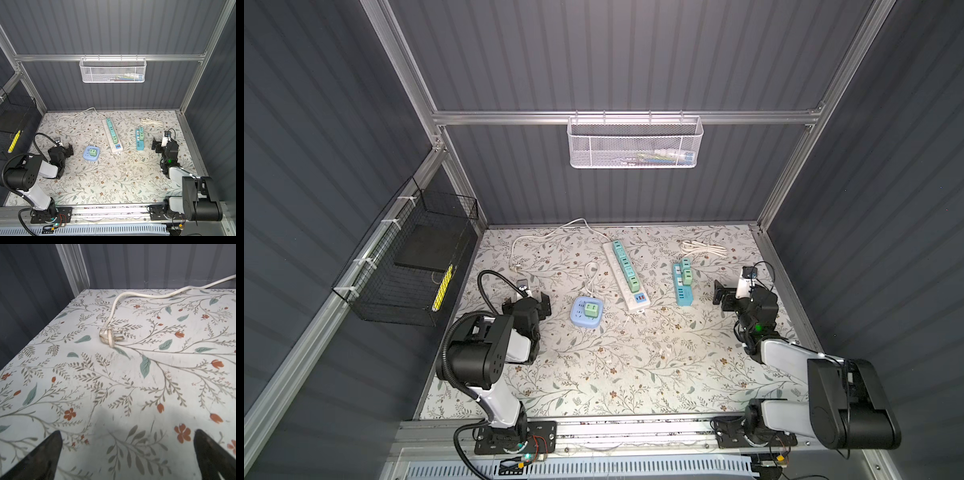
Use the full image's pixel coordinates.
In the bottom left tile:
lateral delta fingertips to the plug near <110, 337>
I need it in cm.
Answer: 2.4 cm left
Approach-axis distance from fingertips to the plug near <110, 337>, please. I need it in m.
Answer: 0.137 m
